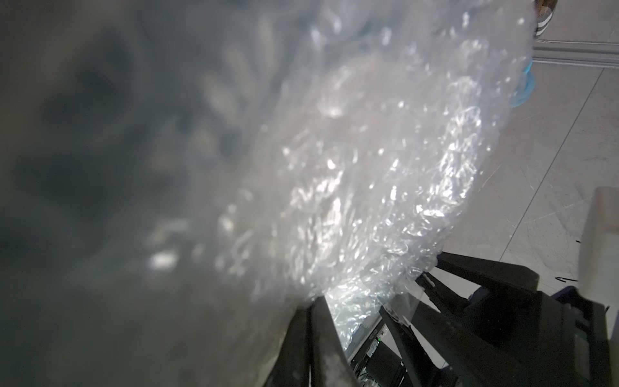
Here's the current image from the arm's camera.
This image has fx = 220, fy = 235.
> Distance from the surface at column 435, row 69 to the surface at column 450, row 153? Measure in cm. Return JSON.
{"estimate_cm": 4.0}
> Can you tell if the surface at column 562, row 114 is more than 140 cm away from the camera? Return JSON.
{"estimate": false}
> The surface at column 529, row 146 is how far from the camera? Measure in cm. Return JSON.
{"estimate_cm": 59.2}
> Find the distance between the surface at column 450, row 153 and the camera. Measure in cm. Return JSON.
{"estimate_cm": 9.4}
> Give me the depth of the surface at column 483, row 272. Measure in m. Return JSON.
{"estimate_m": 0.133}
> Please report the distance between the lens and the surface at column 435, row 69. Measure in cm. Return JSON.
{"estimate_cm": 6.8}
